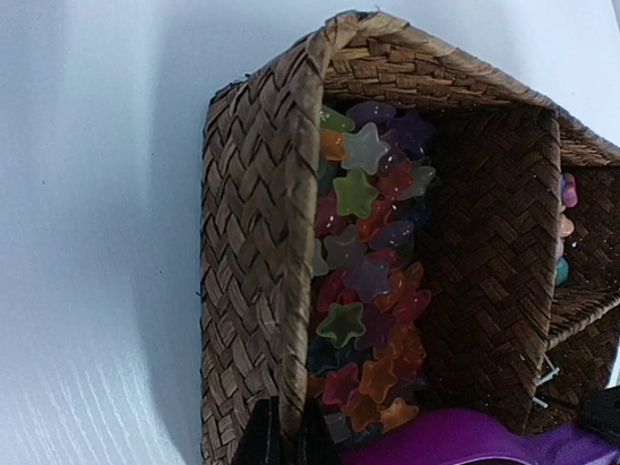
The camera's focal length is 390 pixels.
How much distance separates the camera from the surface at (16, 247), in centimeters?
10.5 cm
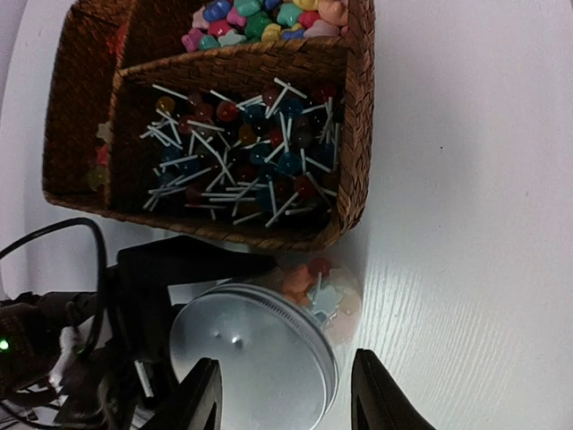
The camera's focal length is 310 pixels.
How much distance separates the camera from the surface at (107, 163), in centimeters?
17.6 cm
